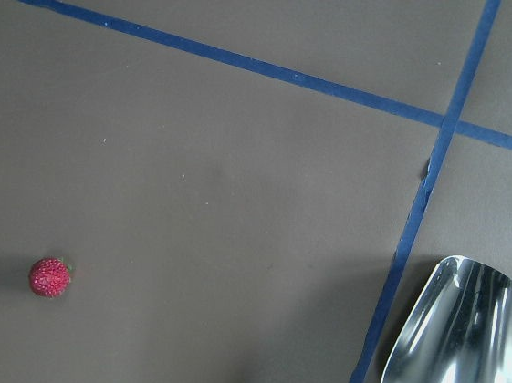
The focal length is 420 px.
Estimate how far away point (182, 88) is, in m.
0.34
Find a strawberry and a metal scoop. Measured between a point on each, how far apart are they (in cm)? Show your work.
Strawberry: at (48, 274), depth: about 33.3 cm
Metal scoop: at (452, 382), depth: about 30.3 cm
Difference across the image: about 31.2 cm
Depth difference = 33.3 - 30.3 = 3.0 cm
Straight-line distance = sqrt(difference across the image^2 + depth difference^2) = sqrt(31.2^2 + 3.0^2) = 31.3 cm
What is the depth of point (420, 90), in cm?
32.2
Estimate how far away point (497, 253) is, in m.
0.32
